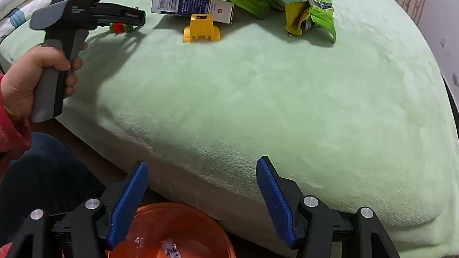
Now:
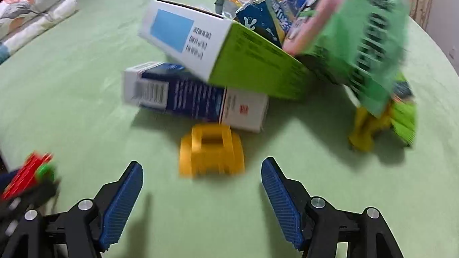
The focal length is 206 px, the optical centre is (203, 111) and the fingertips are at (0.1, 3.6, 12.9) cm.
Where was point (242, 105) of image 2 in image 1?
[219, 9]
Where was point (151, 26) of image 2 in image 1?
out of view
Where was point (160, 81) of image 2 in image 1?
out of view
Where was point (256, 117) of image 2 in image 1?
[227, 14]
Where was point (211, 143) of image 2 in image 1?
[201, 17]
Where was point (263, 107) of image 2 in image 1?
[231, 10]
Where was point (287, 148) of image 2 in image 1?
[246, 31]
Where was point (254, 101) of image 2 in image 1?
[226, 7]
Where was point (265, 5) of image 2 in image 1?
out of view
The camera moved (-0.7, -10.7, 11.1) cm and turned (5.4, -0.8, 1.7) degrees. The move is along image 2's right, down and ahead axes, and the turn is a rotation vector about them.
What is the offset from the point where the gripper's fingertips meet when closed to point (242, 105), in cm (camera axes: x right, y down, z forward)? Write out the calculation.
In image 1: (219, 9)
Lens distortion: too large to triangulate
Depth ≈ 14.6 cm
Right of the camera = (x - centre x) * depth / focal length = (242 - 203) * 14.6 / 206 = 2.8 cm
Down from the camera = (y - centre y) * depth / focal length = (105 - 111) * 14.6 / 206 = -0.4 cm
From the fingertips = (right, down, depth) - fingertips = (2.8, -0.4, 14.6) - (0.1, 3.6, 12.9) = (2.7, -4.0, 1.7) cm
Would the fingertips close on that exact spot? no
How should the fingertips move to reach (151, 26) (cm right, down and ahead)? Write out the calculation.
In image 1: out of view, so can't triangulate
Depth ≈ 12.4 cm
Right of the camera ≈ -3.4 cm
Down from the camera ≈ -5.6 cm
From the fingertips = (right, down, depth) - fingertips = (-3.4, -5.6, 12.4) - (0.1, 3.6, 12.9) = (-3.5, -9.2, -0.5) cm
Would the fingertips close on that exact spot? no
